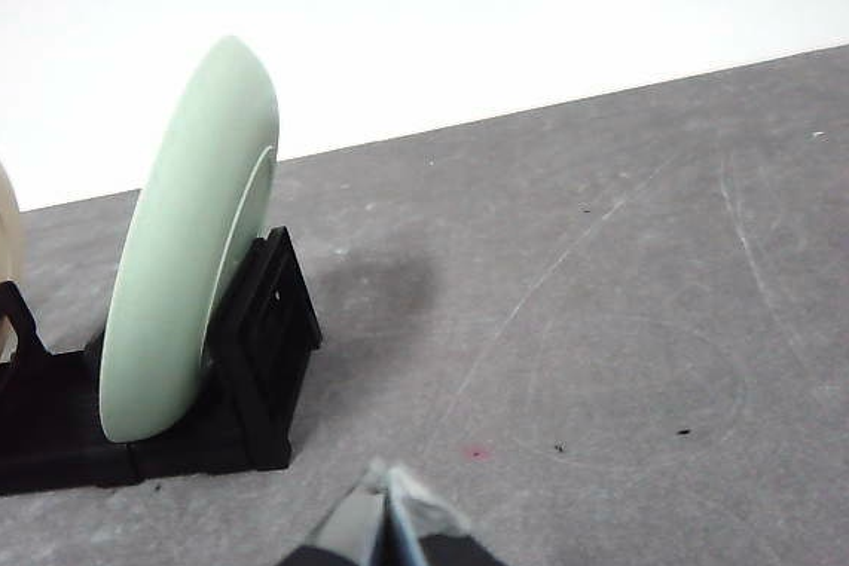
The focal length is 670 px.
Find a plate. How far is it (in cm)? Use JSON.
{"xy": [202, 201], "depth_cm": 24.9}
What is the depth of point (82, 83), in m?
0.733
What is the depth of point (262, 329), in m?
0.327
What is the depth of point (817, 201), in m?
0.428
